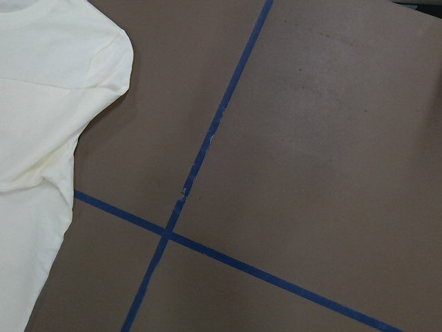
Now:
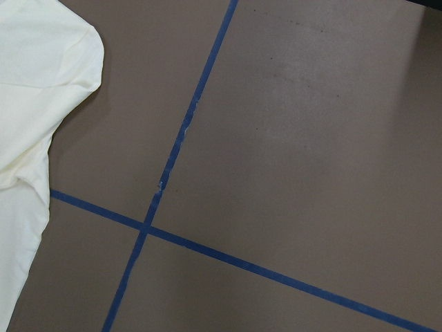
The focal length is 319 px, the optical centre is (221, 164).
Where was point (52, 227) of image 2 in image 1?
[74, 228]
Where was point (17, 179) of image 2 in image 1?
[42, 179]
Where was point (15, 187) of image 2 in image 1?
[40, 186]
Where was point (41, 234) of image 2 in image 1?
[63, 234]
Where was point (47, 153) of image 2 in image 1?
[73, 154]
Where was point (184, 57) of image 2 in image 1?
[213, 65]
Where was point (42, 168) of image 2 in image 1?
[67, 169]
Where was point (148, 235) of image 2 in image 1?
[169, 241]
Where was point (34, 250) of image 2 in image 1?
[55, 250]
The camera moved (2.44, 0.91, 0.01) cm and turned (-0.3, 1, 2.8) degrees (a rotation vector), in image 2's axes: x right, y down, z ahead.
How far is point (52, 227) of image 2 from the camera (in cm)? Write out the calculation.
In image 1: (74, 228)
Lens distortion: small
Without the rotation = (74, 228) rotated by (0.3, -1, -2.8) degrees = (71, 234)
Shift in x = 71 - 52 = 19 px
Pixels from centre = 71 - 221 = -150 px
Depth = (focal length · move right - pixels from centre · move ahead) / shift = (319 · 2.44 - (-150) · 0.01) / 19 = (778.36 - (-1.5)) / 19 = 779.86 / 19 = 41.0 cm
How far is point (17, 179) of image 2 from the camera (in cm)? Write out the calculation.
In image 1: (42, 179)
Lens distortion: small
Without the rotation = (42, 179) rotated by (0.3, -1, -2.8) degrees = (36, 186)
Shift in x = 36 - 17 = 19 px
Pixels from centre = 36 - 221 = -185 px
Depth = (focal length · move right - pixels from centre · move ahead) / shift = (319 · 2.44 - (-185) · 0.01) / 19 = (778.36 - (-1.85)) / 19 = 780.21 / 19 = 41.1 cm
